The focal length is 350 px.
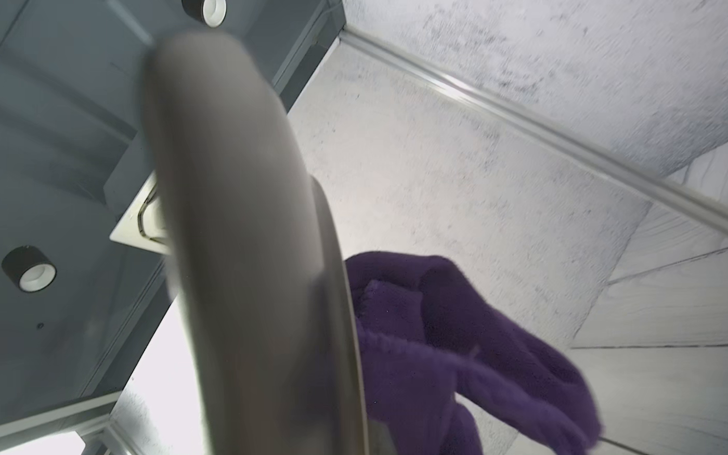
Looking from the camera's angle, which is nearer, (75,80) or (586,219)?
(586,219)

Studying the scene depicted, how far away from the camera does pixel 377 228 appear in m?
0.704

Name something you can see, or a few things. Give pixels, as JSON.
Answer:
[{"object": "cloth", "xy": [445, 352]}]

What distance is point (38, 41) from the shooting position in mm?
1440

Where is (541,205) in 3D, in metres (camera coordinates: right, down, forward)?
(0.318, -0.036, 0.690)

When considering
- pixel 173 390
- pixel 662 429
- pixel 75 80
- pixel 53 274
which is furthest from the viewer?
pixel 75 80

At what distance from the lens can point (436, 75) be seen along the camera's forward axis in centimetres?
71.9

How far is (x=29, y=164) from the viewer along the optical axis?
1.603 m

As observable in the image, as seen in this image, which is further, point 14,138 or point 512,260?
point 14,138

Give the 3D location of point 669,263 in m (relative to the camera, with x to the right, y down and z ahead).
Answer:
(0.507, 0.057, 0.661)

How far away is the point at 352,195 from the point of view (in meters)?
0.717

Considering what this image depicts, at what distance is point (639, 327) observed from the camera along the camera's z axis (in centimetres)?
64.9

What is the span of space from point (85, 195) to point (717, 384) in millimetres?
2622

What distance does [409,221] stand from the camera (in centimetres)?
70.1

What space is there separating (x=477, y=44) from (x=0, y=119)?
2.058 m

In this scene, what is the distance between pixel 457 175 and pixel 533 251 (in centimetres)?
18.5

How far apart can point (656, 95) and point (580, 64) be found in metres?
0.101

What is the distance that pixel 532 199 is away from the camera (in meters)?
0.692
